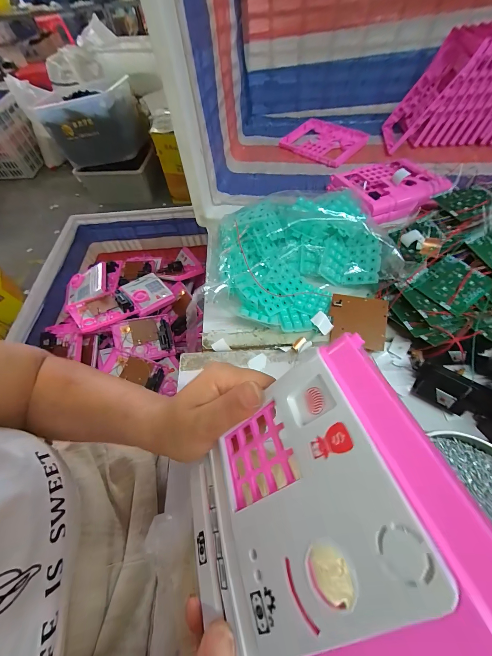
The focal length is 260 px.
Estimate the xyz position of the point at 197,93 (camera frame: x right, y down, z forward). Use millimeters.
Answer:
(-71, -340, 375)

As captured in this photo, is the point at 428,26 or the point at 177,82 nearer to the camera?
the point at 177,82

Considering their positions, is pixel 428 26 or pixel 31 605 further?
pixel 428 26

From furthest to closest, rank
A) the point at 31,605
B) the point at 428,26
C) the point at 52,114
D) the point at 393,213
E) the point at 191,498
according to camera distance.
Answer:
the point at 52,114
the point at 428,26
the point at 393,213
the point at 191,498
the point at 31,605

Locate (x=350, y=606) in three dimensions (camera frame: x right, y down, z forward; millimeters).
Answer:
(41, 109, 101)

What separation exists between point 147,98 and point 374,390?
2.193 m

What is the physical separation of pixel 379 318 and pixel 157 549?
14.14 inches

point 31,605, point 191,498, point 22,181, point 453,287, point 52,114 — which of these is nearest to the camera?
point 31,605

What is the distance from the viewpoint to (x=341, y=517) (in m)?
0.114

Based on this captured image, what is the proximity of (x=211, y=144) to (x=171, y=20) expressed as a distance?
0.155 m

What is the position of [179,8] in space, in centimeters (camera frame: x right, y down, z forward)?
(-8.2, -39.5, 31.9)

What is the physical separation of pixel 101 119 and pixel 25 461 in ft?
5.829

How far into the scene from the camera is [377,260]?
379 millimetres

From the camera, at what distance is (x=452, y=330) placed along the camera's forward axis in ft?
1.040

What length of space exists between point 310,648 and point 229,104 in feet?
2.461

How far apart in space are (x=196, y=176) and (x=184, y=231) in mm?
632

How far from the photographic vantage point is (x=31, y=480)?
0.198 metres

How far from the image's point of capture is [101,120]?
137.8cm

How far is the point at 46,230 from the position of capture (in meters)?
1.759

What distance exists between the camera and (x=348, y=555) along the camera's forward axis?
0.356 ft

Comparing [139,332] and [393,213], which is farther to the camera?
[139,332]

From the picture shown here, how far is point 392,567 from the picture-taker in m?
0.097

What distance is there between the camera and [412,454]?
4.27 inches
